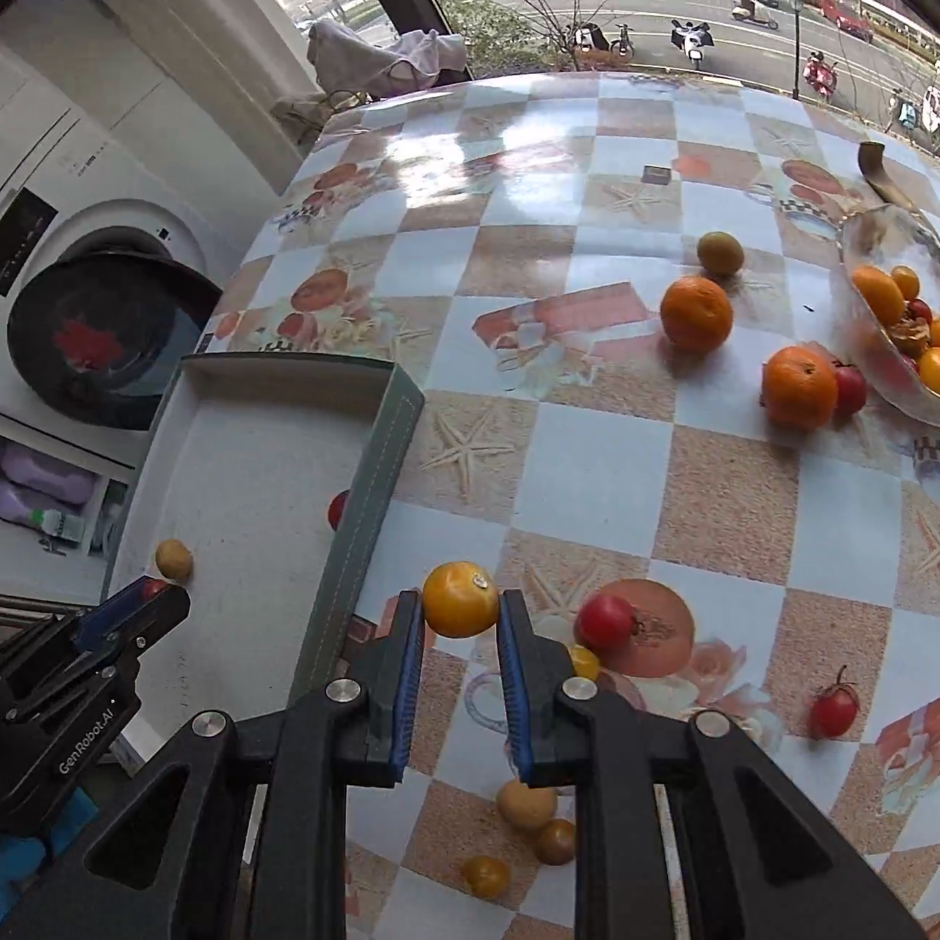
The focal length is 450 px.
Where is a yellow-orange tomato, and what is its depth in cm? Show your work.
Position in the image: (458, 595)
Edges: (421, 599), (498, 599)
Size in pixels = 498 - 421 = 77 px
Real size ~ 2.0 cm
Depth = focal length * real size / size in pixels = 450 * 2.0 / 77 = 11.7 cm
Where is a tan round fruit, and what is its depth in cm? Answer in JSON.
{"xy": [526, 808], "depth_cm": 14.7}
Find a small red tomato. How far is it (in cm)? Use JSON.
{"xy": [607, 618], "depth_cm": 16.1}
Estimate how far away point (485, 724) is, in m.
0.182
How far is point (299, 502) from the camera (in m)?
0.245
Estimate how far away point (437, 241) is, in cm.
27.0
